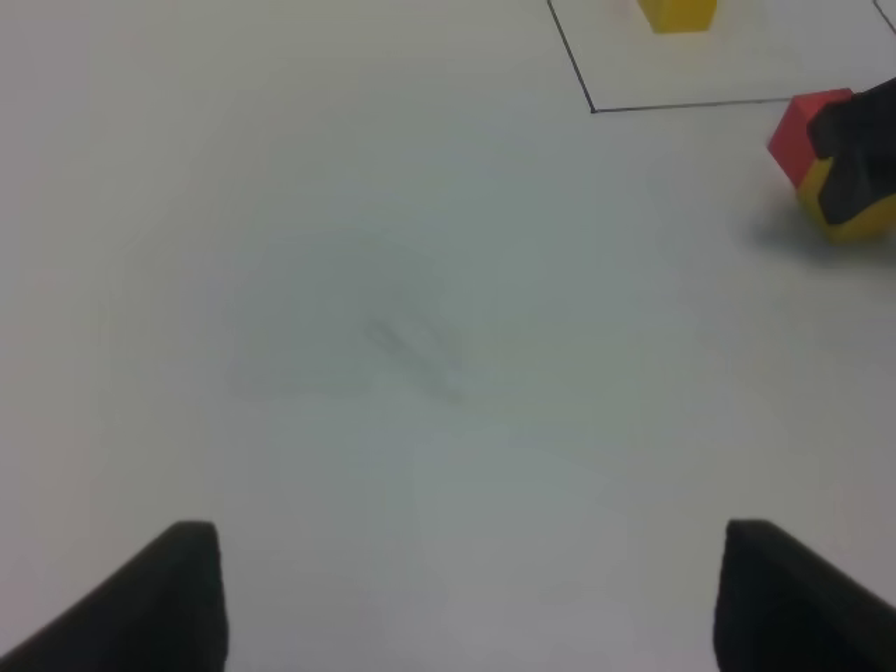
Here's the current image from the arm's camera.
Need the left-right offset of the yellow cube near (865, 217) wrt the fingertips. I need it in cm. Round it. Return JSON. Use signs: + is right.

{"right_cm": 20}

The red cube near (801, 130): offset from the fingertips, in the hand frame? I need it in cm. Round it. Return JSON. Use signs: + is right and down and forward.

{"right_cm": 18, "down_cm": 0, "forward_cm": 35}

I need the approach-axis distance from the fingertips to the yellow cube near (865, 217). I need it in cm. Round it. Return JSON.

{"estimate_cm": 31}

